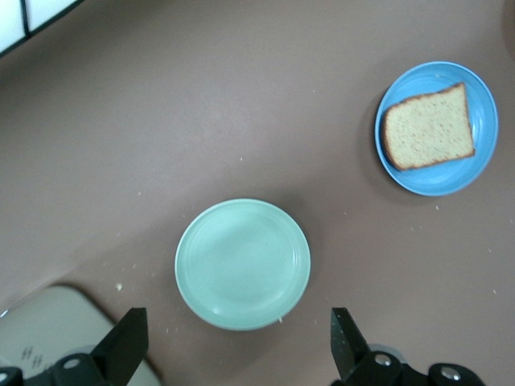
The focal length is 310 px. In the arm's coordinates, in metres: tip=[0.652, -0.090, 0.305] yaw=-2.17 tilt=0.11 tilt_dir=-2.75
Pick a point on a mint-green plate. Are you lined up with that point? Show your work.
Mint-green plate: pixel (244, 263)
Where the gripper would land: (235, 210)
Error right in the image ≈ 0.011 m
Error up in the image ≈ -0.084 m
Image right, in the arm's axes = (cos(yaw), sin(yaw)) = (cos(-2.17), sin(-2.17)) = (-0.564, -0.826)
Image up, in the arm's axes = (-sin(yaw), cos(yaw)) = (0.826, -0.564)
Move = error right × image right + error up × image up = 0.011 × (-0.564, -0.826) + (-0.084) × (0.826, -0.564) = (-0.076, 0.038) m
New position = tip + move = (0.652, -0.090) + (-0.076, 0.038) = (0.576, -0.052) m
Length of the move = √((-0.076)² + 0.038²) = 0.085 m
Lined up (within 0.02 m)? 0.085 ≥ 0.02, so no
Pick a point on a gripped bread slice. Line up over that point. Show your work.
Gripped bread slice: pixel (426, 132)
Where the gripper would land: (235, 210)
Error right in the image ≈ 0.292 m
Error up in the image ≈ 0.108 m
Image right, in the arm's axes = (cos(yaw), sin(yaw)) = (cos(-2.17), sin(-2.17)) = (-0.564, -0.826)
Image up, in the arm's axes = (-sin(yaw), cos(yaw)) = (0.826, -0.564)
Move = error right × image right + error up × image up = 0.292 × (-0.564, -0.826) + 0.108 × (0.826, -0.564) = (-0.075, -0.302) m
New position = tip + move = (0.652, -0.090) + (-0.075, -0.302) = (0.577, -0.392) m
Length of the move = √((-0.075)² + (-0.302)²) = 0.311 m
Lined up before moving (within 0.02 m)? 0.311 ≥ 0.02, so no
